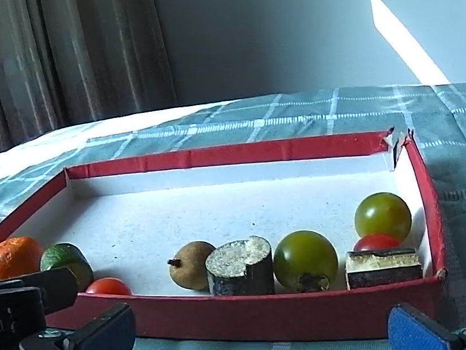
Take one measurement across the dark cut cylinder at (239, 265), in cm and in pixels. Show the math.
Real size ≈ 3.4 cm
Edges: (206, 268), (272, 264)
Size in pixels = √((272 − 206)² + (268 − 264)²) = 66 px
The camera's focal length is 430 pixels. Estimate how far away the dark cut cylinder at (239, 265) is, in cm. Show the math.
Distance from the camera = focal length × real size ÷ size in pixels = 430 × 3.4 ÷ 66 = 22.2 cm
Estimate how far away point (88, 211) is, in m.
0.367
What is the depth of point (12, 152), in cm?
67.3
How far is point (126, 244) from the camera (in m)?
0.303
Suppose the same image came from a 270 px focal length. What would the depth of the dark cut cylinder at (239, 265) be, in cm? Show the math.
Distance from the camera = focal length × real size ÷ size in pixels = 270 × 3.4 ÷ 66 = 13.9 cm
